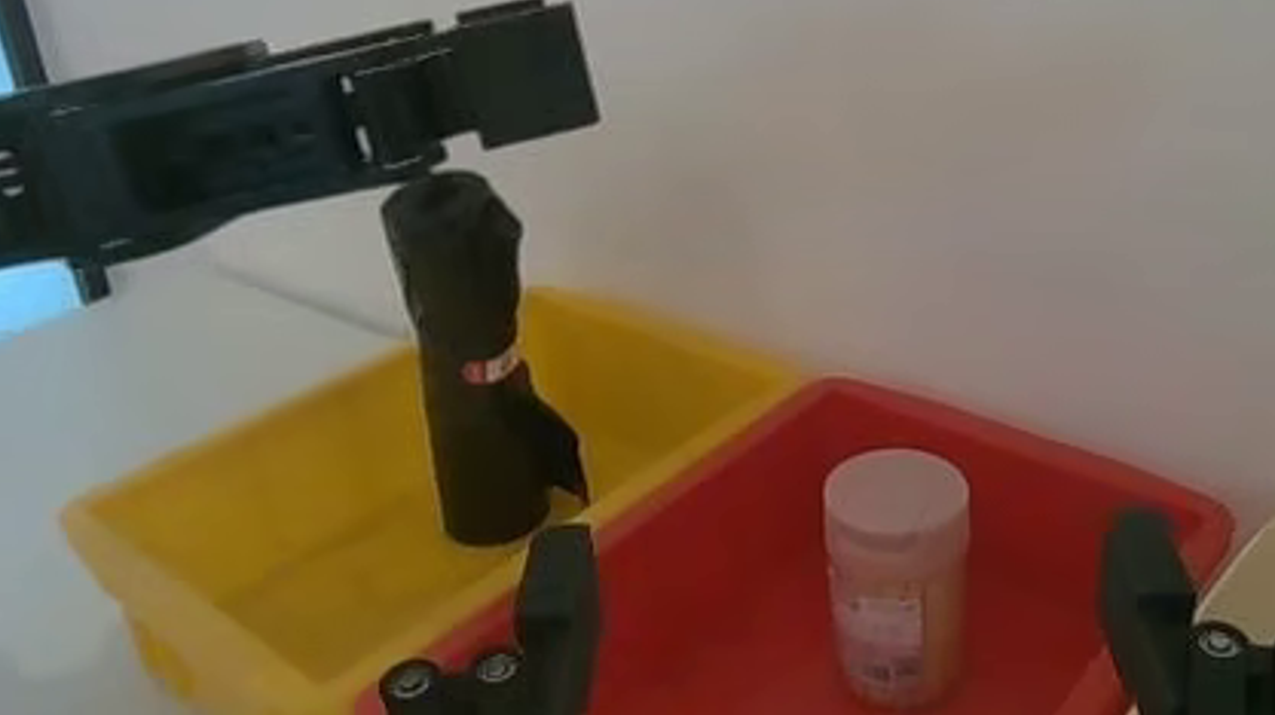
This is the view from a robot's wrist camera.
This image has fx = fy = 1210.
[INFO] breadth of the pink-lidded jar near (894, 502) (inches): 1.8
[INFO] length of the pink-lidded jar near (894, 502) (inches): 3.5
[INFO] the pink-lidded jar near (894, 502) range from camera (inches): 15.9
